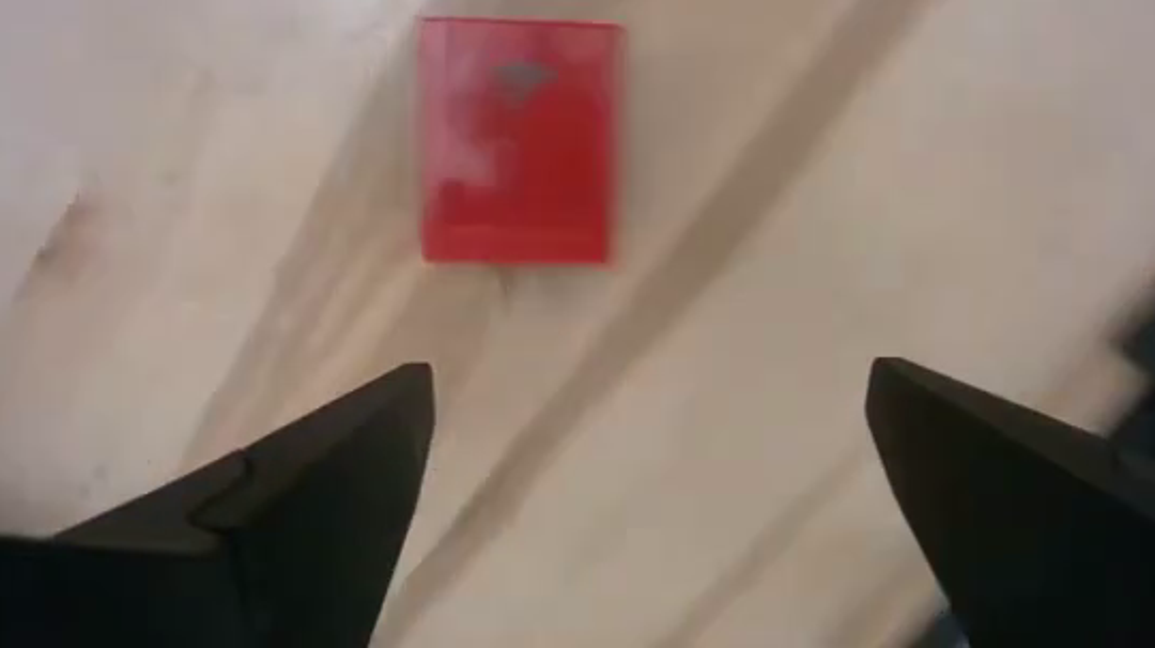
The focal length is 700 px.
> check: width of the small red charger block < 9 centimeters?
yes
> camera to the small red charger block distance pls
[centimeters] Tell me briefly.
15.1 centimeters, roughly.
